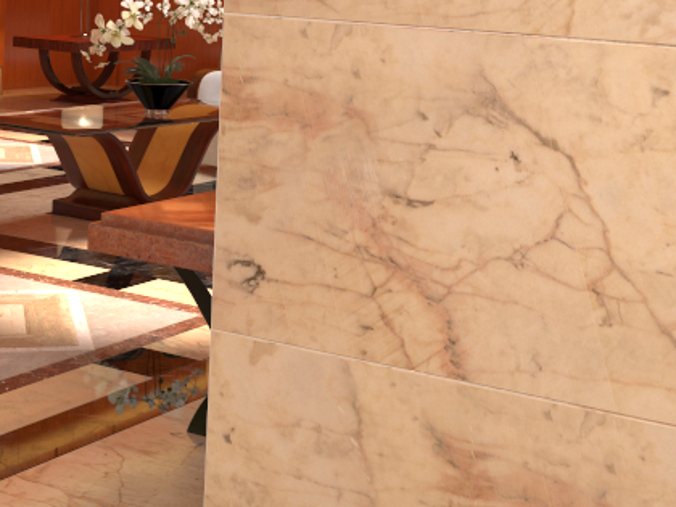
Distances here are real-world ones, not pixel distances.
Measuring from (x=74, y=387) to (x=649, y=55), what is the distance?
2.58 m

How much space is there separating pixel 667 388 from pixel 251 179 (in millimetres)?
838

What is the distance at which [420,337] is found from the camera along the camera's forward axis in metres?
2.51

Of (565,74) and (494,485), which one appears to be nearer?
(565,74)

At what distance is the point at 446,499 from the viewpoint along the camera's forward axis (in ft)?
8.31

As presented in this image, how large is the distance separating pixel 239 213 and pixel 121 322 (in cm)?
249

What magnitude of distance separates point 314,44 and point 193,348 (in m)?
2.41

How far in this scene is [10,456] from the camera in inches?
148

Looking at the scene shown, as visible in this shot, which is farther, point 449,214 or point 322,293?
point 322,293

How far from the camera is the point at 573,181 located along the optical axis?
2.32 metres

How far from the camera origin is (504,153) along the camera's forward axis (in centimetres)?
237

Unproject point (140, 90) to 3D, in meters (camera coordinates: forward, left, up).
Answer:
(6.93, 0.96, 0.79)

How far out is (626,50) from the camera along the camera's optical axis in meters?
2.23

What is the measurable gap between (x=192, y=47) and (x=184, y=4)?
6.87 meters

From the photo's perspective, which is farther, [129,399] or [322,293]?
[129,399]

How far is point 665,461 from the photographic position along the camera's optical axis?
2.31 meters

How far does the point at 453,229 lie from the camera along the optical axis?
2443 mm

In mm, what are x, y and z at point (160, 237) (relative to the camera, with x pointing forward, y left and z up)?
(3693, 456, 44)

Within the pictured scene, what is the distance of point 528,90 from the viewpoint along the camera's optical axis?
2329 millimetres

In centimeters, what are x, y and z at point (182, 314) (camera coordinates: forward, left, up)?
(522, 56, -21)

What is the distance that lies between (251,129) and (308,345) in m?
0.41

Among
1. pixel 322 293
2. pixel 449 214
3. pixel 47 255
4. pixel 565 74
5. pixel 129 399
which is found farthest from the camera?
pixel 47 255

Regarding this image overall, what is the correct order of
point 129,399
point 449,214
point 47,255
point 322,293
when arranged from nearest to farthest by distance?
point 449,214 < point 322,293 < point 129,399 < point 47,255
